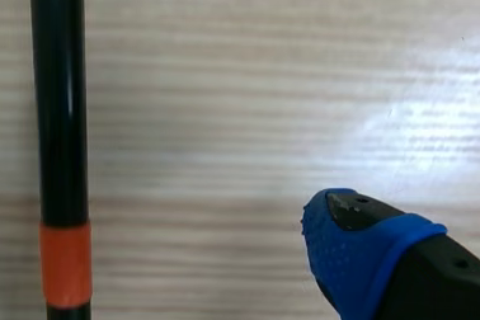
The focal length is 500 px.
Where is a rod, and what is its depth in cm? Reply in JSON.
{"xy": [55, 76], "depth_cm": 11.0}
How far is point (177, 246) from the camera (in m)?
0.159
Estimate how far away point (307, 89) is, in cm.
14.3
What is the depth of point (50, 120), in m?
0.113
